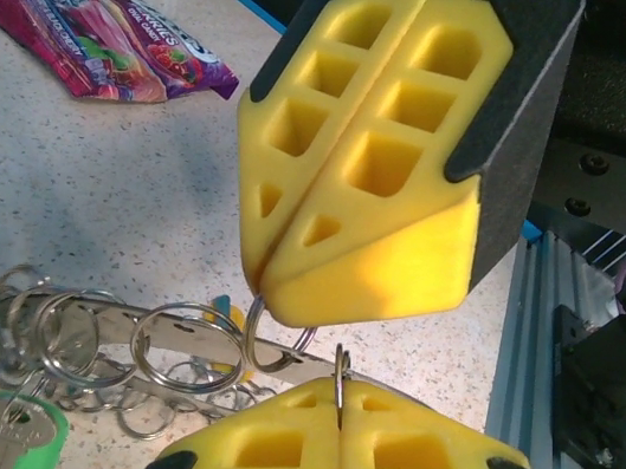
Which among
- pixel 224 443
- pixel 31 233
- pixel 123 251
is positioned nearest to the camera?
pixel 224 443

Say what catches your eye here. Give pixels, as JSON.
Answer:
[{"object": "keyring", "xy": [182, 338]}]

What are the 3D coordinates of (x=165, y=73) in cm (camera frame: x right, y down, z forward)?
(-11.8, -12.9, 37.6)

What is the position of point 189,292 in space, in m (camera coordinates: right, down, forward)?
(-0.067, 0.032, 0.255)

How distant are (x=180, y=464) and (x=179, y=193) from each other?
0.863ft

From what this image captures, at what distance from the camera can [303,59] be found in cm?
8.9

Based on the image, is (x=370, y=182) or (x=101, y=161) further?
(x=101, y=161)

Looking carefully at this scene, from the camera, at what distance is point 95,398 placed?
0.629 ft

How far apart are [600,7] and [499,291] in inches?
15.07

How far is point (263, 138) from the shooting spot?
3.38 inches

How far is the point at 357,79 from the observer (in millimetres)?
82

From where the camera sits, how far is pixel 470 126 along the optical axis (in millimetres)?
71

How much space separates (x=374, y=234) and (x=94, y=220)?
0.228m

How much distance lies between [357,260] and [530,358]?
379 mm

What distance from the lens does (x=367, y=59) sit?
0.082 meters

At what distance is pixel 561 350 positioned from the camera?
1.331 ft

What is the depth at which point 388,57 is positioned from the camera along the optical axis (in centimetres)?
8.2

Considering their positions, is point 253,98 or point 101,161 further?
point 101,161
